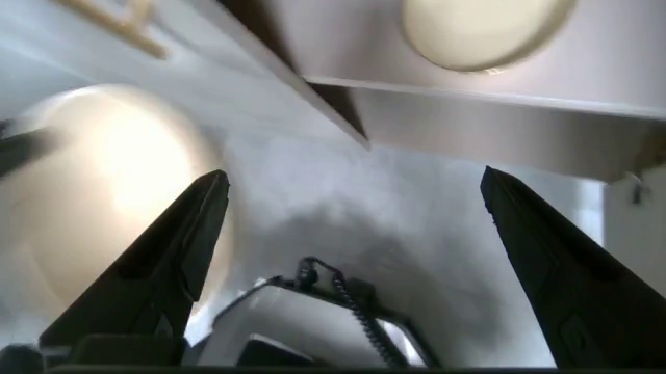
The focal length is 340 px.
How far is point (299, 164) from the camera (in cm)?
87.9
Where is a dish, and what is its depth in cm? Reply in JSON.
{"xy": [484, 26], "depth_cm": 33.0}
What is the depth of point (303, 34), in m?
0.407
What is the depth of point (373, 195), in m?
0.805
